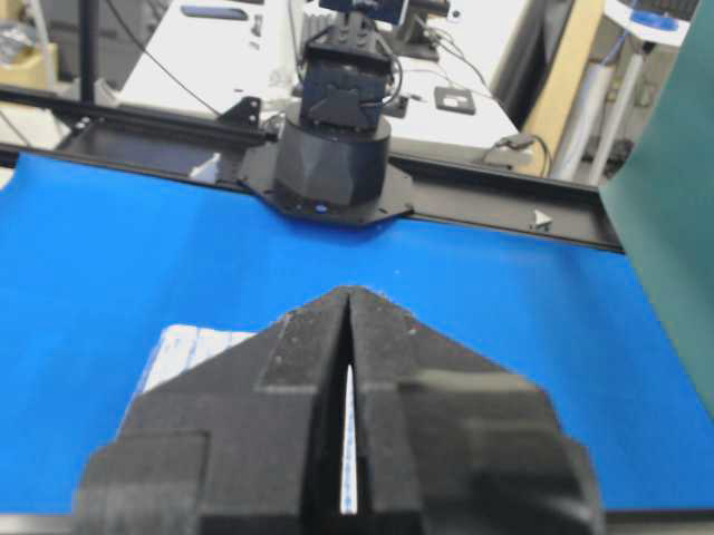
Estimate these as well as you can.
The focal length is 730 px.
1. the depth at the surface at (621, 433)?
551 mm.
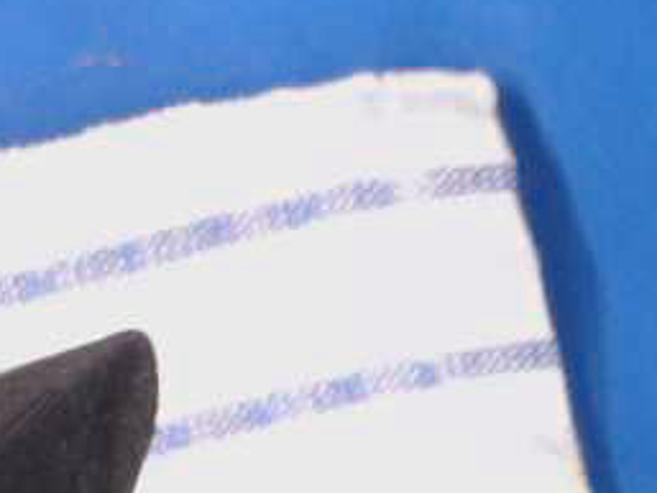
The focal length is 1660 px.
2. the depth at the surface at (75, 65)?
259 mm.
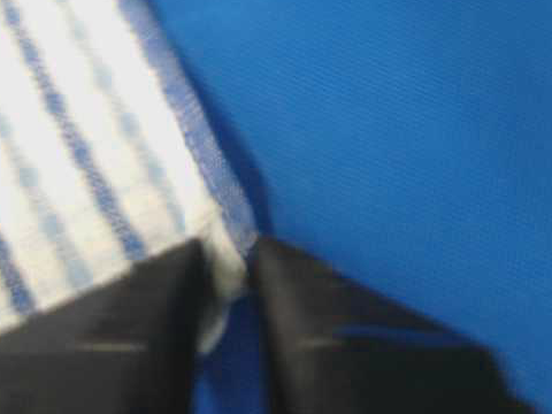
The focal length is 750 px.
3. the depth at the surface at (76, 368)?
79 mm.
